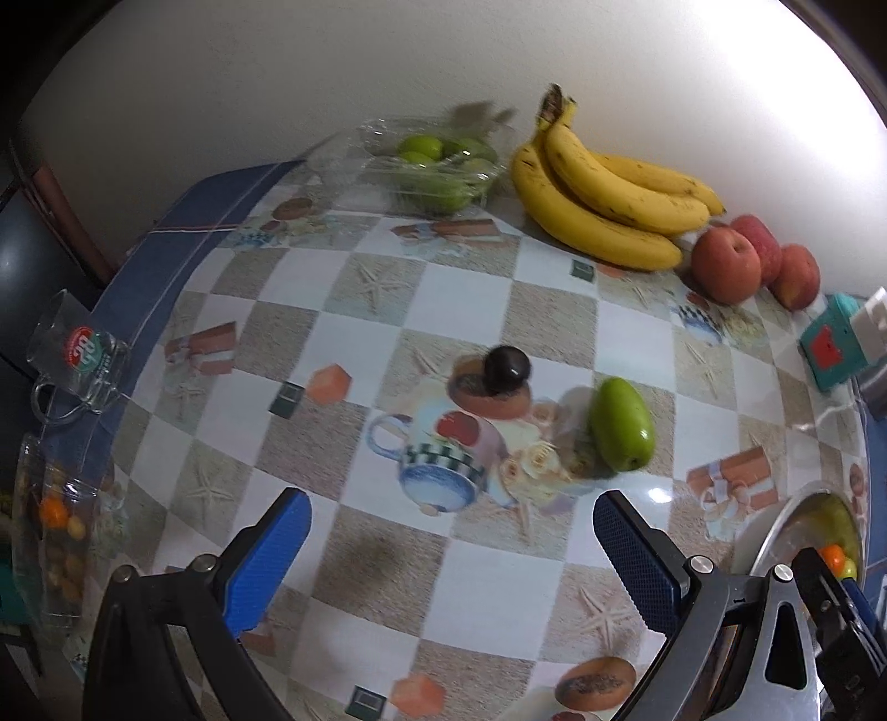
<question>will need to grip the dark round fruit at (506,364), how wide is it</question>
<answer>Close to 2.8 cm.</answer>
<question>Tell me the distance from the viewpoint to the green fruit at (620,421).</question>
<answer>It's about 16.7 cm away.</answer>
